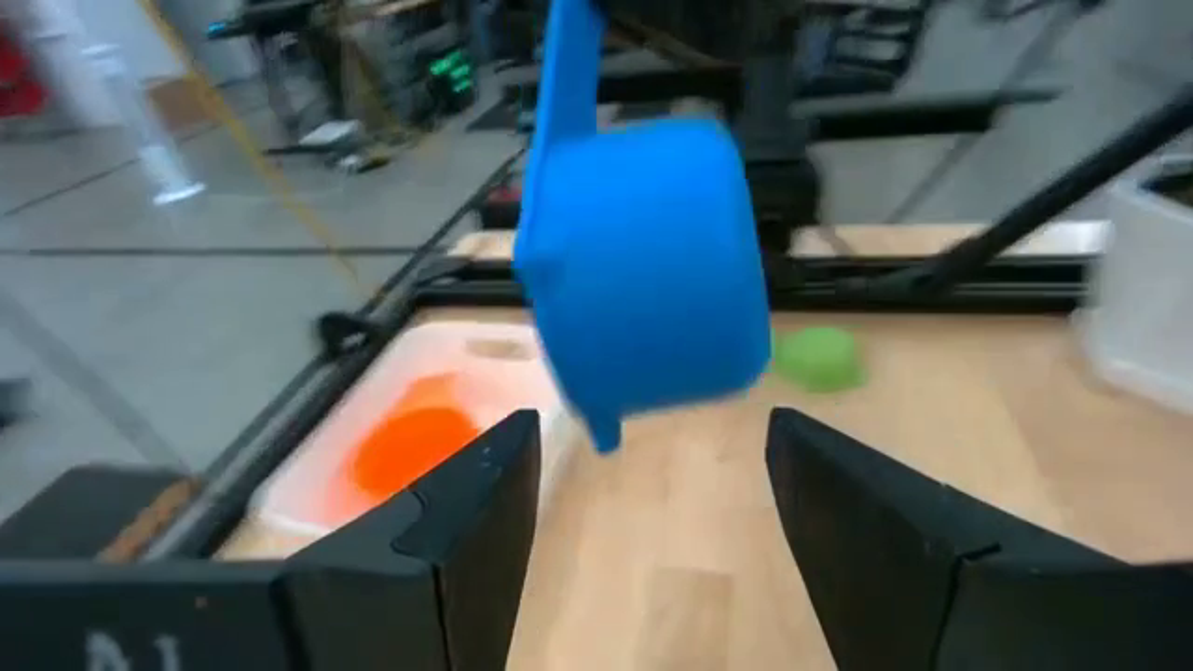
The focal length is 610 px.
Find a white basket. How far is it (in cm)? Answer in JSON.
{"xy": [1138, 315], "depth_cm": 40.3}
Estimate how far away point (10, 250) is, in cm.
341.9
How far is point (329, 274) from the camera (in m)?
2.653
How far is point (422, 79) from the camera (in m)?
4.478
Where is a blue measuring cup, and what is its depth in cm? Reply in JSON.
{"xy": [636, 245], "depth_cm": 11.7}
